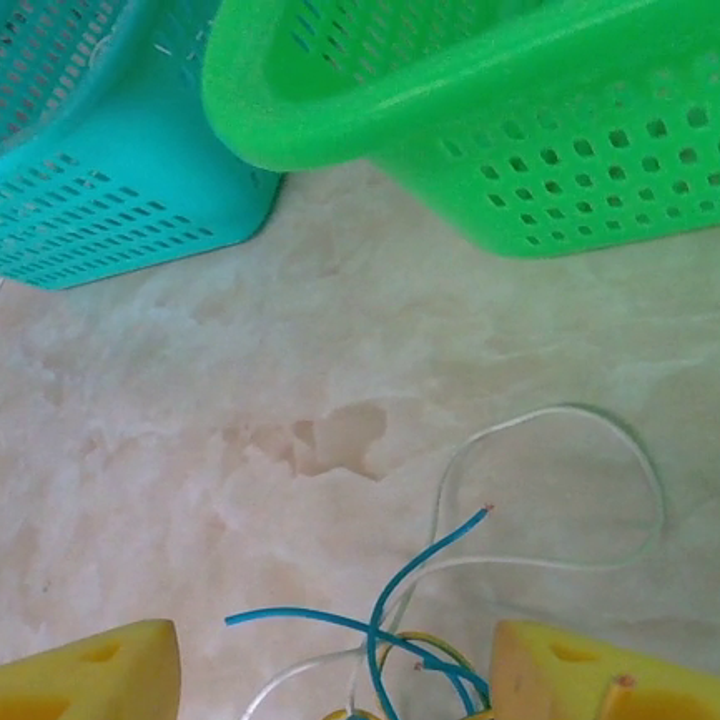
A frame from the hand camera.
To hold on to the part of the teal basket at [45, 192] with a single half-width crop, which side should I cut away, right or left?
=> right
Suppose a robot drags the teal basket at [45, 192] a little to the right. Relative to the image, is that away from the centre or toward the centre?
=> toward the centre
